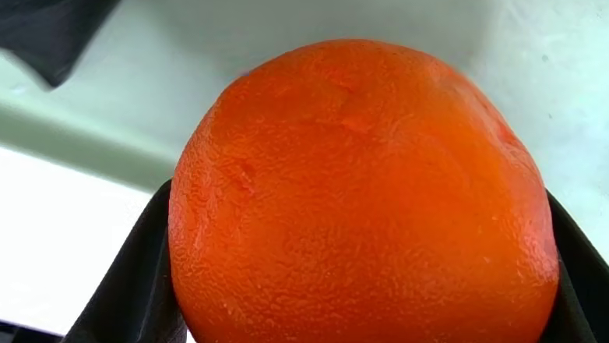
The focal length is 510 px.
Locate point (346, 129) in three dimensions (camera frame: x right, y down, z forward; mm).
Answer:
(6, -6, 78)

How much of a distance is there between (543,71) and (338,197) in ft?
0.304

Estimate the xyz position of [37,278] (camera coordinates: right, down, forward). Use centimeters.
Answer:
(-12.0, 4.8, 22.2)

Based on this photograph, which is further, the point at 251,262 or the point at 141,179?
the point at 141,179

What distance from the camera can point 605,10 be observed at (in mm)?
127

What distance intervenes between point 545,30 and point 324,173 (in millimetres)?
88

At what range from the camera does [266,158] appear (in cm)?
7.8

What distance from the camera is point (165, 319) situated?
0.269ft

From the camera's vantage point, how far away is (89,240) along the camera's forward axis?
0.202 metres

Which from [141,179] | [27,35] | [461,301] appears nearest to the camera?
[461,301]

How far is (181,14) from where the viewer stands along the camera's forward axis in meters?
0.136

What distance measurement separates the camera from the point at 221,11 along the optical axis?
13.4 cm

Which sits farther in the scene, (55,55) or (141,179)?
(141,179)

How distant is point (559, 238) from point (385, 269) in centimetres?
4.8

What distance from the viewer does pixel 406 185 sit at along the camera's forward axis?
7.5cm

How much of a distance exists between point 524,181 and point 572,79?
73 millimetres

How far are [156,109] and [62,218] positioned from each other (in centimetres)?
7.3

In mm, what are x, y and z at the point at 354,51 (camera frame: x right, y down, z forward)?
(9, -20, 88)

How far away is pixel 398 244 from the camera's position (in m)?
0.072

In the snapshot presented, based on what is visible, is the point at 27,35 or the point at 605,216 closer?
the point at 27,35

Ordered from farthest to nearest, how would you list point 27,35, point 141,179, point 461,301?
1. point 141,179
2. point 27,35
3. point 461,301

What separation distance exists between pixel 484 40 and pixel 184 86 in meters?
0.084

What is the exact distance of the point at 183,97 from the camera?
0.499ft
